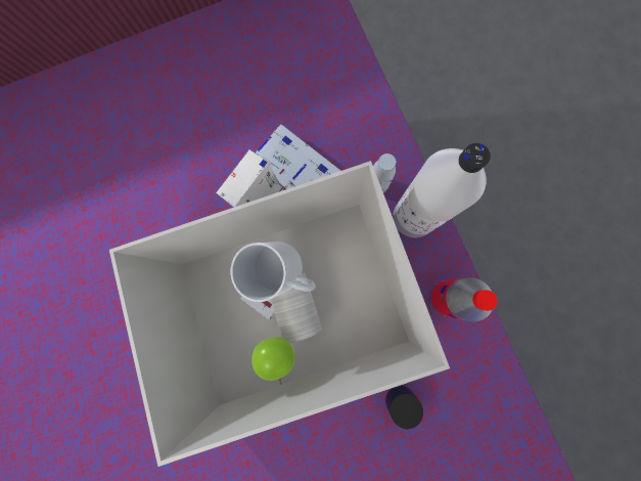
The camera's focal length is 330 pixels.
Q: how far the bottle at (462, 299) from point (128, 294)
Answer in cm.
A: 50.1 cm
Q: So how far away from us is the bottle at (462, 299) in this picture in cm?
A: 51.5 cm
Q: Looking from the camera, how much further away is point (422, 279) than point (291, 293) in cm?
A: 10.2 cm
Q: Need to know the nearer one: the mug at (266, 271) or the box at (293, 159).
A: The mug
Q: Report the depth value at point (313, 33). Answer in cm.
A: 76.3 cm
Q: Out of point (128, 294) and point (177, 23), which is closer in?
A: Point (128, 294)
